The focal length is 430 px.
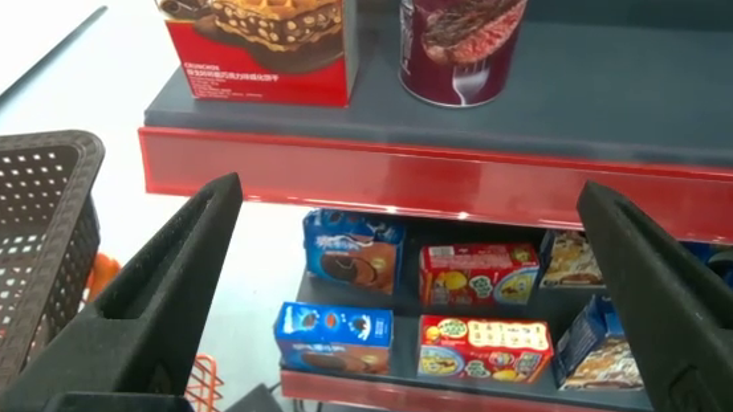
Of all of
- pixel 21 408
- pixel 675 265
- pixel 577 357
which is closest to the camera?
pixel 21 408

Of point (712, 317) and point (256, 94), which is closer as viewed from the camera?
point (712, 317)

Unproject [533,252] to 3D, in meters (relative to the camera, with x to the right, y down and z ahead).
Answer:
(0.208, 0.058, 0.533)

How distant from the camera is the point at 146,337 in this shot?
76mm

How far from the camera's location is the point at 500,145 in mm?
228

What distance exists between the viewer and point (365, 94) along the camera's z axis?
9.95 inches

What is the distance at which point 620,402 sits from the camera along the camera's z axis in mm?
485

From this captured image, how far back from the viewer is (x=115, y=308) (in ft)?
0.267

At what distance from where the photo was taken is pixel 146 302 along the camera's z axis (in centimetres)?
8.4

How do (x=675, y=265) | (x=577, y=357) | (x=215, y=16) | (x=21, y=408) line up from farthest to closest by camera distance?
(x=577, y=357) > (x=215, y=16) > (x=675, y=265) > (x=21, y=408)

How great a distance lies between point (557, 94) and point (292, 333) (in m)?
0.355

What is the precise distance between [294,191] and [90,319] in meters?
0.170

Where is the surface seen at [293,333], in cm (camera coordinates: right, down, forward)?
(-7.9, 13.9, 47.0)

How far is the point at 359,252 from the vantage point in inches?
21.83

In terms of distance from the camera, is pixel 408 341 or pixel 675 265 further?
pixel 408 341

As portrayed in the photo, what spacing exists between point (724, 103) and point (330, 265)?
445 mm

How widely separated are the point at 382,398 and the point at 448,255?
19.1cm

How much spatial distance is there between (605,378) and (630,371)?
1.06 inches

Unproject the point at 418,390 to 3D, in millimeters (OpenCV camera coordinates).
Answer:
(61, 217, 503)

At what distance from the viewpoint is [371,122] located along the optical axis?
0.772 feet

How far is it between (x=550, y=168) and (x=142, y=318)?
0.662ft

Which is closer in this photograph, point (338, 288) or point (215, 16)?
point (215, 16)

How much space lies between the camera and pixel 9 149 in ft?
1.060
